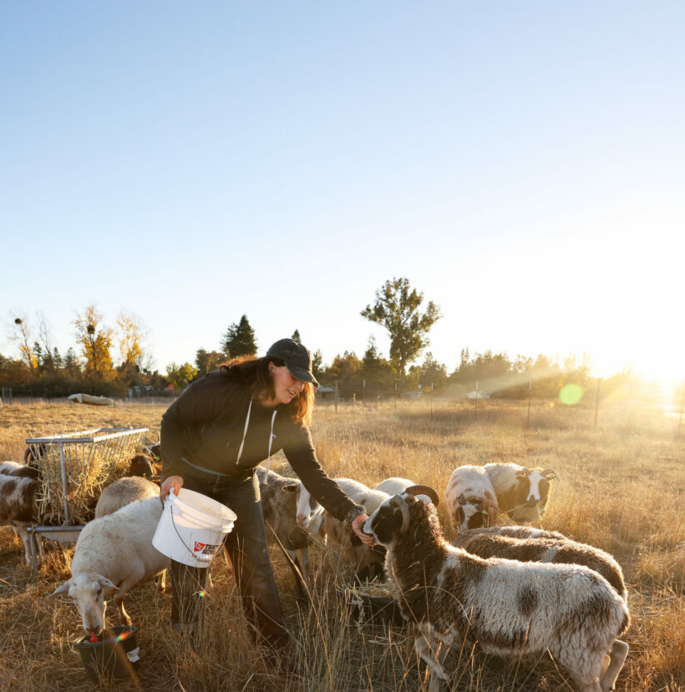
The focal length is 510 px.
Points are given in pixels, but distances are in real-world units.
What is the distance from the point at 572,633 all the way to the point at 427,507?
47.0 inches

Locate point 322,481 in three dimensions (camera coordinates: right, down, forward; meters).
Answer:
(-0.16, 1.16, 4.25)

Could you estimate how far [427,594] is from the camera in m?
3.46

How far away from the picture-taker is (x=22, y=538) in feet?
21.9

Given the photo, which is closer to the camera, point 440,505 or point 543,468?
point 440,505

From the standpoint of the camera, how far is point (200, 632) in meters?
3.67

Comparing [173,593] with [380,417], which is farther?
[380,417]

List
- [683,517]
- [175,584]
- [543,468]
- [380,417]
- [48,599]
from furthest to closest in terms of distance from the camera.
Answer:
1. [380,417]
2. [543,468]
3. [683,517]
4. [48,599]
5. [175,584]

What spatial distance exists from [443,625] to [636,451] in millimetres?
13346

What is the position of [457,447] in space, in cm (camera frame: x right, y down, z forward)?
(320, 287, 1395)

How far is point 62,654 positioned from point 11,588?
2.08 m

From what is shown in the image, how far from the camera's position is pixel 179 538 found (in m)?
3.36

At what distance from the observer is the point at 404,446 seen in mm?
13340

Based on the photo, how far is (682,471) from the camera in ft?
37.4

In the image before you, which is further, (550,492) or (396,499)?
(550,492)

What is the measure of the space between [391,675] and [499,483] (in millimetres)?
4056

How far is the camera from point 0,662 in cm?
377

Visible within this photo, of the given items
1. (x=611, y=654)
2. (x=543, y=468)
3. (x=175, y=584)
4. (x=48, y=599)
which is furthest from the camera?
(x=543, y=468)

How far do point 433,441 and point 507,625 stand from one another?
474 inches

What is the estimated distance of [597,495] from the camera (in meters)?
7.79

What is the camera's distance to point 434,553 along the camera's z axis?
11.9 feet

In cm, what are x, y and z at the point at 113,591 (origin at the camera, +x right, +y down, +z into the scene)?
(-195, 210, 425)

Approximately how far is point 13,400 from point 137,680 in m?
42.7
